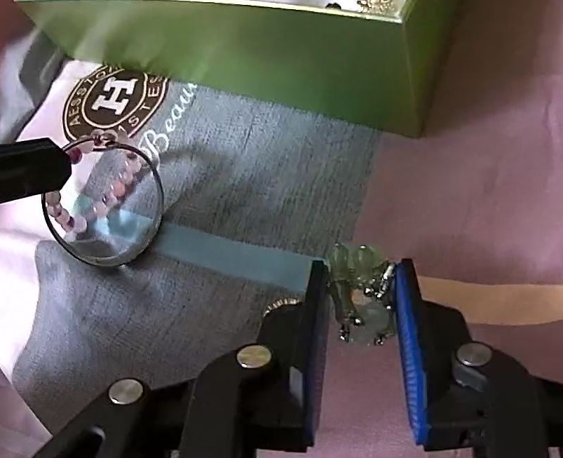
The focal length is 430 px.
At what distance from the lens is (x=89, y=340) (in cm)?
19.5

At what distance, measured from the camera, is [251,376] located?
0.08 metres

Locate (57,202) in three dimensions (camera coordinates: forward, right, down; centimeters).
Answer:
(18.6, -10.8, -0.9)

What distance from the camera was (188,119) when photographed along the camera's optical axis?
0.23 m

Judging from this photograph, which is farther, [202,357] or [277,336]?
[202,357]

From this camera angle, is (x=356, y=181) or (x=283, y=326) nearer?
(x=283, y=326)

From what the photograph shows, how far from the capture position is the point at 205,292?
0.19 metres

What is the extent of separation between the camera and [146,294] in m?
0.20

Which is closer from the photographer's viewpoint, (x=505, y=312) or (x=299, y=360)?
(x=299, y=360)

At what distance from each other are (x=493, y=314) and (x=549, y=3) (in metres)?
0.16

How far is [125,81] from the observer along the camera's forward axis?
25.5 centimetres

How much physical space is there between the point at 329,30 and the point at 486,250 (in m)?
0.10

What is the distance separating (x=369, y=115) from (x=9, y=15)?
0.972ft

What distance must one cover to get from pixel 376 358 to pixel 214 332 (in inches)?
2.67

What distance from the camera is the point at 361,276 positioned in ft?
0.40

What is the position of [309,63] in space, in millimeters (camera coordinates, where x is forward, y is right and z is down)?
(158, 10, -64)

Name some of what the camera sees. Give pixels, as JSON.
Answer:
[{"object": "pink bead bracelet", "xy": [98, 212]}]

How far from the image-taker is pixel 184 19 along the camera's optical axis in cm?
16.5
